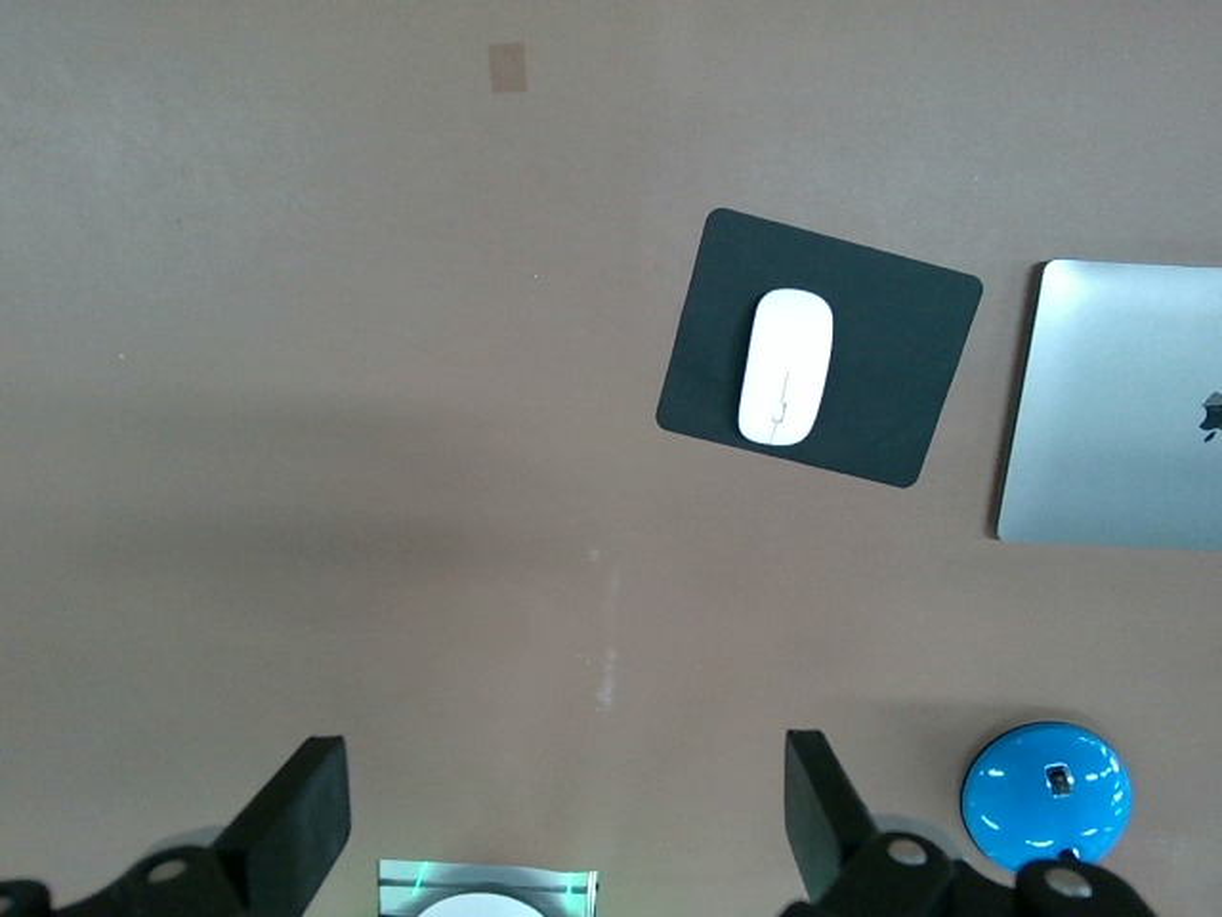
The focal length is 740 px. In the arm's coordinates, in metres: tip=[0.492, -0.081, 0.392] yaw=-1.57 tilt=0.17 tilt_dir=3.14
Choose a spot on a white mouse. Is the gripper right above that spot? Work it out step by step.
White mouse: at (791, 333)
Where the gripper would land: (602, 412)
Gap right in the picture ≈ 0.134 m
Gap up in the picture ≈ 0.057 m
Picture right, in the arm's axes = (cos(yaw), sin(yaw)) = (cos(-1.57), sin(-1.57)) = (0.001, -1.000)
Picture up, in the arm's axes = (-sin(yaw), cos(yaw)) = (1.000, 0.001)
Move = gap right × picture right + gap up × picture up = 0.134 × (0.001, -1.000) + 0.057 × (1.000, 0.001) = (0.057, -0.134) m
Target = tip + move = (0.492, -0.081) + (0.057, -0.134) = (0.549, -0.215) m
Length of the move = √(0.057² + (-0.134)²) = 0.146 m
Lined up (within 0.02 m)? 0.146 ≥ 0.02, so no
